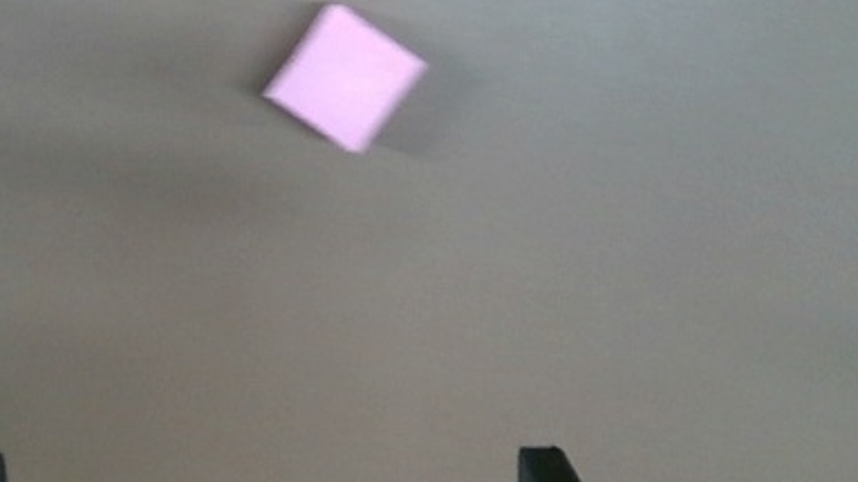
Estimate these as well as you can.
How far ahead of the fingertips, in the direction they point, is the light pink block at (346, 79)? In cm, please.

32.3 cm

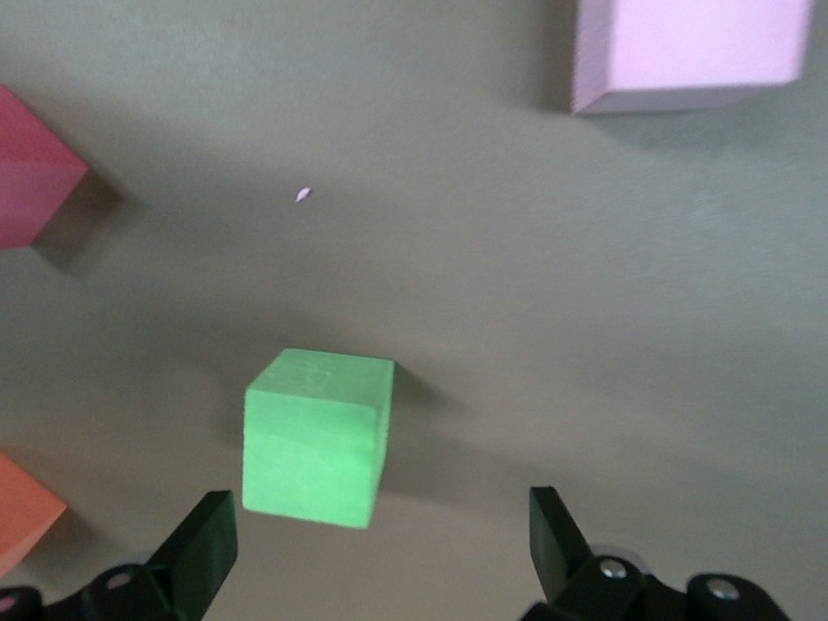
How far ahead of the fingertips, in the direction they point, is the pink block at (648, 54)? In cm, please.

2.5 cm

